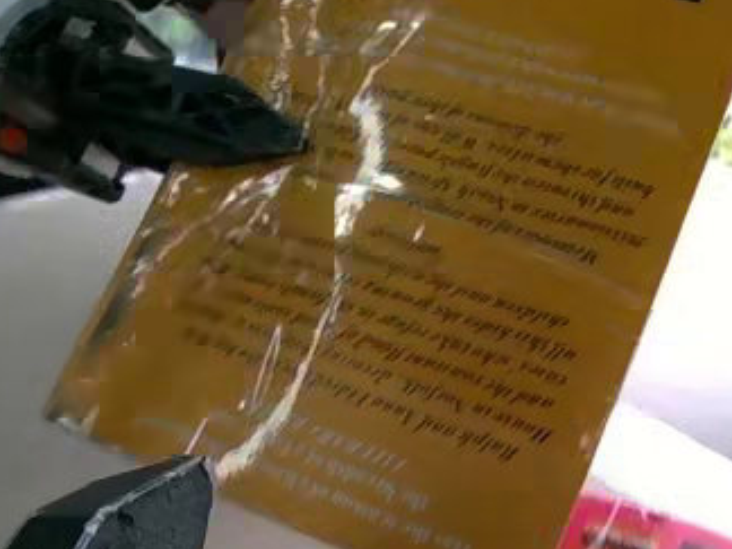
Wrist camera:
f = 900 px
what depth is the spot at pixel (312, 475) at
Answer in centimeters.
About 22.7 cm.
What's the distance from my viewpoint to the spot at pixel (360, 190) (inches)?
About 9.8 in.
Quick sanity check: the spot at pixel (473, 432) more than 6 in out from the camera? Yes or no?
Yes.
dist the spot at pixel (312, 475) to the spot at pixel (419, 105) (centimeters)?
About 10.4 cm.
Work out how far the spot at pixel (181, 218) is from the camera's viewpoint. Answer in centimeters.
About 27.6 cm.
